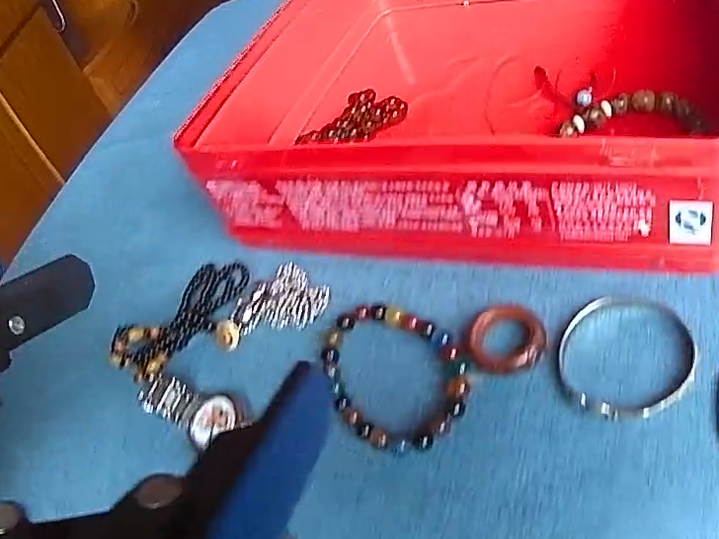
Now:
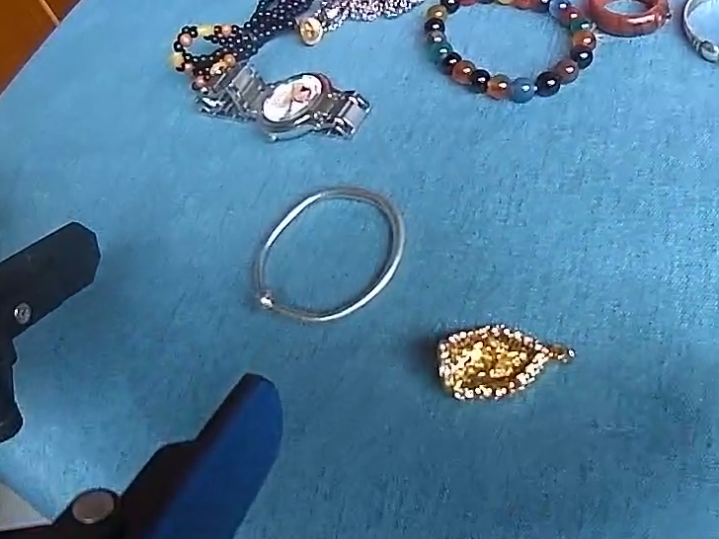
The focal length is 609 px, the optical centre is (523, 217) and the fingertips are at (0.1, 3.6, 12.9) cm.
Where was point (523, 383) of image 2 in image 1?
out of view
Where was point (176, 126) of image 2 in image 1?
[122, 420]
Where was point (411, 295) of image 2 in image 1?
out of view
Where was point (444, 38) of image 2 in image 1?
[338, 371]
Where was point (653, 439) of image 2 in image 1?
out of view
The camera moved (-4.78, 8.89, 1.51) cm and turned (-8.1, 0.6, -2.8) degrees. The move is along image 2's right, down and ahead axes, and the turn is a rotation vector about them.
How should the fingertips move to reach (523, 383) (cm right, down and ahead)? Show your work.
In image 1: out of view, so can't triangulate
Depth ≈ 14.0 cm
Right of the camera = (x − centre x) × depth ÷ focal length = (523 − 523) × 14.0 ÷ 609 = 0.0 cm
Down from the camera = (y − centre y) × depth ÷ focal length = (383 − 217) × 14.0 ÷ 609 = 3.8 cm
From the fingertips = (right, down, depth) − fingertips = (0.0, 3.8, 14.0) − (0.1, 3.6, 12.9) = (-0.1, 0.2, 1.1) cm
Would closing now pinch that exact spot? maybe
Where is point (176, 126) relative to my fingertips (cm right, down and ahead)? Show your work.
In image 1: (122, 420)
Lens distortion: too large to triangulate
Depth ≈ 22.1 cm
Right of the camera ≈ -14.4 cm
Down from the camera ≈ -3.7 cm
From the fingertips = (right, down, depth) − fingertips = (-14.4, -3.7, 22.1) − (0.1, 3.6, 12.9) = (-14.5, -7.3, 9.2) cm
Would closing now pinch that exact spot? no
